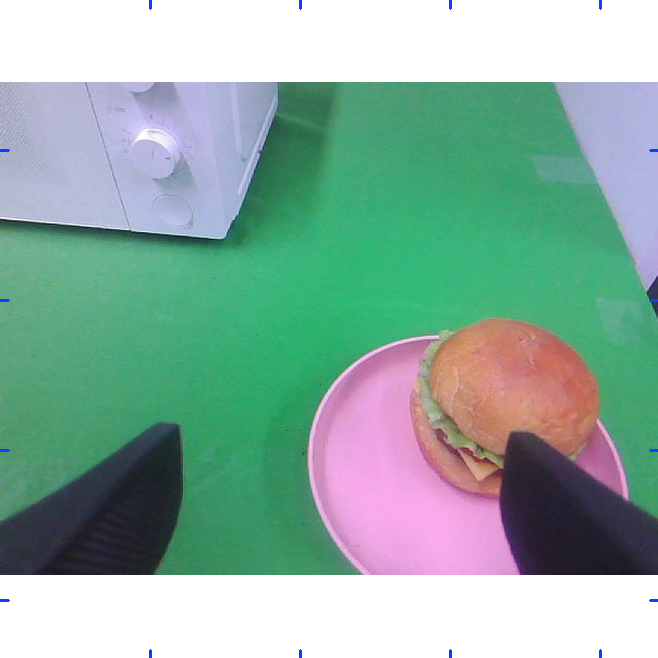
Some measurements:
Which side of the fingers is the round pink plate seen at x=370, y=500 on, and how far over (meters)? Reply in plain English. Looks like 0.018 metres to the right.
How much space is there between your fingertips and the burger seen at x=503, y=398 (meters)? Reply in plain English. It measures 0.210 metres.
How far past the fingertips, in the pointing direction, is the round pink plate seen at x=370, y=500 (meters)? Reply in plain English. Estimated 0.198 metres.
